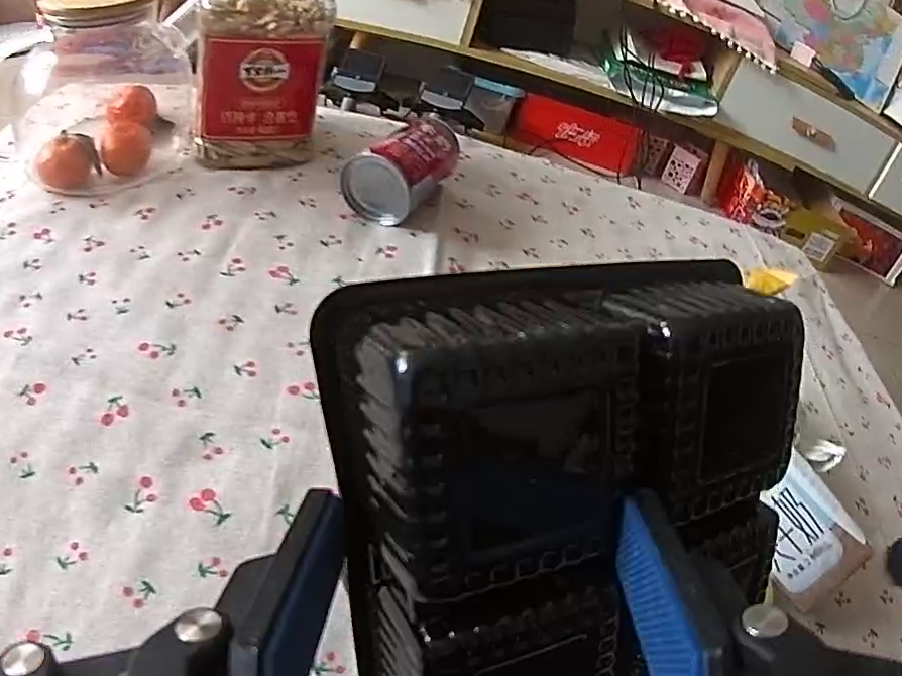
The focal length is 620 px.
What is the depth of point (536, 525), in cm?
10.3
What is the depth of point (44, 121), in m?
0.31
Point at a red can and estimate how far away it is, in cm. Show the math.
Pixel: (400, 172)
Opposite edges: (376, 143), (428, 195)
Span in the image = √((428 - 376)² + (195 - 143)²) = 74 px
Actual span ≈ 4.6 cm
Distance from the camera = focal length · actual span / span in the image = 620 · 4.6 / 74 = 38.5 cm
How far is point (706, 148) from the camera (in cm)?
134.0
